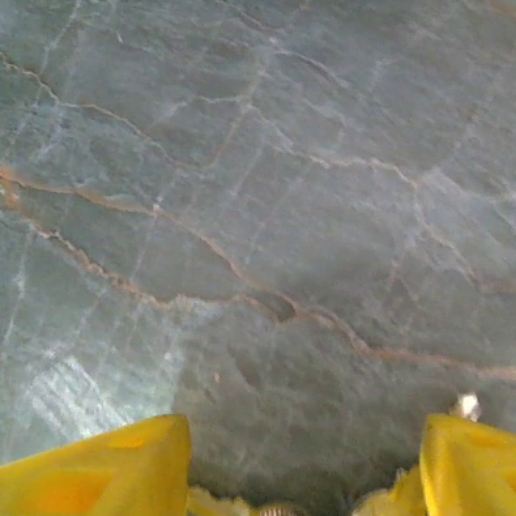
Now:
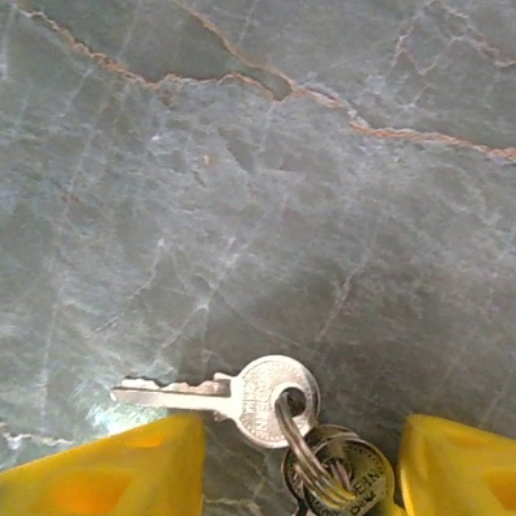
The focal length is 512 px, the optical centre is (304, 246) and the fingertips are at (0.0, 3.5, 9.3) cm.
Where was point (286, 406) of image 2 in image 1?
out of view
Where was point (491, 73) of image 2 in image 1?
[477, 298]
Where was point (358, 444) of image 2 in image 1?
out of view
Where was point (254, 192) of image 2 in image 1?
[262, 409]
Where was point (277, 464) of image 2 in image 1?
out of view
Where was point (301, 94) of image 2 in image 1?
[304, 316]
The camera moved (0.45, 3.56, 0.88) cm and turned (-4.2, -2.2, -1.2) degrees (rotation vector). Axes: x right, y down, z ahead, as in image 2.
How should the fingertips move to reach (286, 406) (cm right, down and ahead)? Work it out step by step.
Match in image 1: out of view, so can't triangulate
Depth by eye ≈ 9.3 cm
Right of the camera = (x − centre x) × depth / focal length = (286 − 304) × 9.3 / 512 = -0.3 cm
Down from the camera = (y − centre y) × depth / focal length = (406 − 246) × 9.3 / 512 = 2.9 cm
Offset = (right, down, depth) − fingertips = (-0.3, 2.9, 9.3) − (0.0, 3.5, 9.3) = (-0.3, -0.6, 0.0) cm
Between the fingers? yes
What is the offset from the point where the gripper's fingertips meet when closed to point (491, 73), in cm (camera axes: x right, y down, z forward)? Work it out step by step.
Match in image 1: (477, 298)
Lens distortion: small
With the camera's turn undone = (477, 298) rotated by (4.2, 2.2, 1.2) degrees = (498, 265)
Shift in y = 265 − 73 = 192 px
Pixels from centre = 265 − 246 = 19 px
Depth = (focal length × move down − pixels from centre × move ahead) / shift = (512 × 3.56 − 19 × 0.88) / 192 = (1822.72 − 16.72) / 192 = 1806 / 192 = 9.4 cm
Right of the camera = (x − centre x) × depth / focal length = (491 − 304) × 9.4 / 512 = 3.4 cm
Down from the camera = (y − centre y) × depth / focal length = (73 − 246) × 9.4 / 512 = -3.2 cm
Offset = (right, down, depth) − fingertips = (3.4, -3.2, 9.4) − (0.0, 3.5, 9.3) = (3.4, -6.7, 0.1) cm
Between the fingers? no
